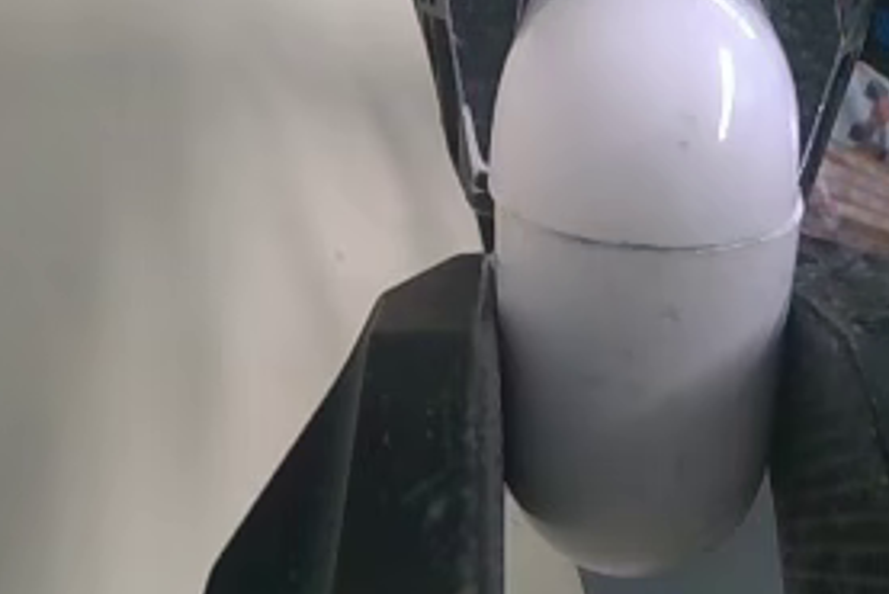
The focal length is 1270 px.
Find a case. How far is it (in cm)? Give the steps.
Location: (646, 264)
Edges: (495, 247), (797, 247)
Apparent size = 797 - 495 = 302 px
Real size ~ 2.0 cm
Depth = focal length * real size / apparent size = 1270 * 2.0 / 302 = 8.4 cm
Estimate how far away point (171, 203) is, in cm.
27.6
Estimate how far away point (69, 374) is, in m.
0.22
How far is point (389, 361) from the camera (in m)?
0.07
